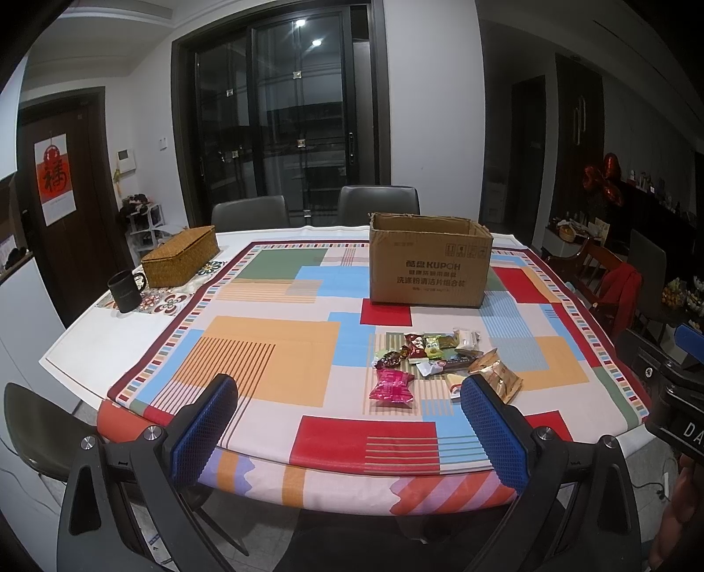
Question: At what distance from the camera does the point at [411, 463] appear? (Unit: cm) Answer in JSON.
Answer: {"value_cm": 26.1}

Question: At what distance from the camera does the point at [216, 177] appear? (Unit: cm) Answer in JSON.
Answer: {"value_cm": 177.8}

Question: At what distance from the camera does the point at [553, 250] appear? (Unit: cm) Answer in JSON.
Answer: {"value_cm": 200.4}

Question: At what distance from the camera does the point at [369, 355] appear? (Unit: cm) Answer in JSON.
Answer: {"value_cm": 42.3}

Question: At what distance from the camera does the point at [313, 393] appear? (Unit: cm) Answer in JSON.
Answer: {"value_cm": 36.3}

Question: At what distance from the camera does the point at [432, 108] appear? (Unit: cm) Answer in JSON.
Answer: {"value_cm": 123.6}

